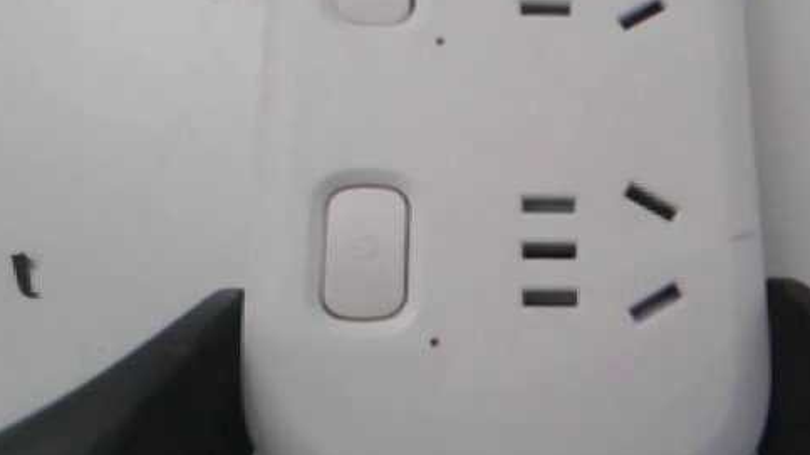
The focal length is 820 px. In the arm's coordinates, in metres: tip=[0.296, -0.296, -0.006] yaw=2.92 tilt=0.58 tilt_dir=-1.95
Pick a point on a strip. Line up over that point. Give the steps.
Strip: at (500, 128)
Spot straight below the gripper: (508, 377)
Error right in the picture ≈ -0.003 m
Error up in the picture ≈ 0.033 m
Picture right, in the arm's axes = (cos(yaw), sin(yaw)) = (cos(2.92), sin(2.92)) = (-0.976, 0.220)
Picture up, in the arm's axes = (-sin(yaw), cos(yaw)) = (-0.220, -0.976)
Move = error right · picture right + error up · picture up = -0.003 · (-0.976, 0.220) + 0.033 · (-0.220, -0.976) = (-0.004, -0.033) m
Goal = tip + move = (0.296, -0.296) + (-0.004, -0.033) = (0.292, -0.329) m
Length of the move = √((-0.004)² + (-0.033)²) = 0.033 m
Lined up before moving (within 0.02 m)? 0.033 ≥ 0.02, so no
